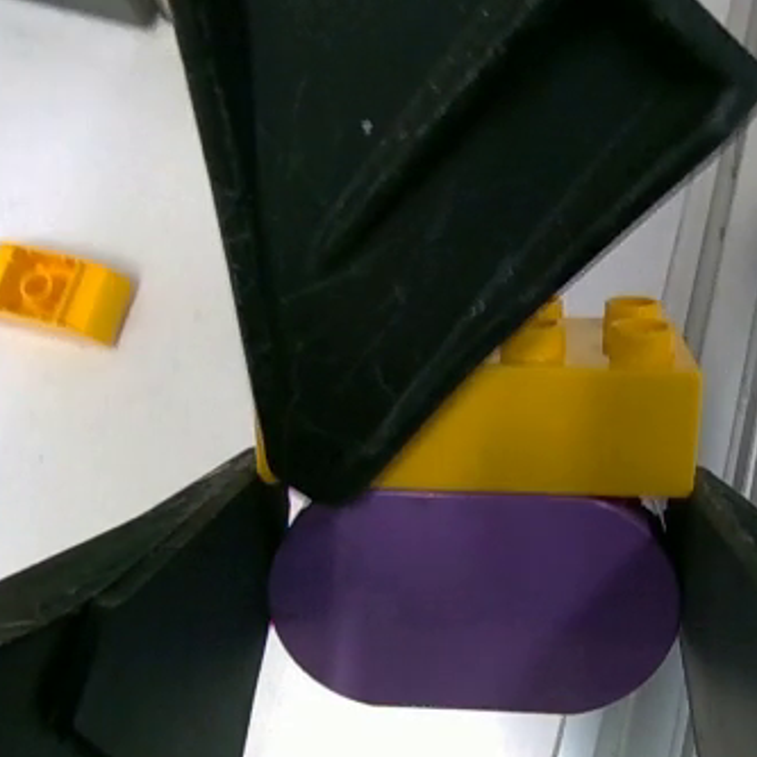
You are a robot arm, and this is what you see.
From the camera's spot, on which side of the yellow lego near (48, 292) should I tell someone to look for the purple rounded brick near (453, 601), left or right?
A: left B: right
B: right
To start with the leftmost of the two items in the image, which should the arm pick up, the yellow lego near (48, 292) or the purple rounded brick near (453, 601)?
A: the purple rounded brick B: the yellow lego
B: the yellow lego
If pixel size alone were used to judge real size, would that method overestimate or underestimate the purple rounded brick near (453, 601) relative to the yellow lego near (48, 292)?
A: overestimate B: underestimate
A: overestimate
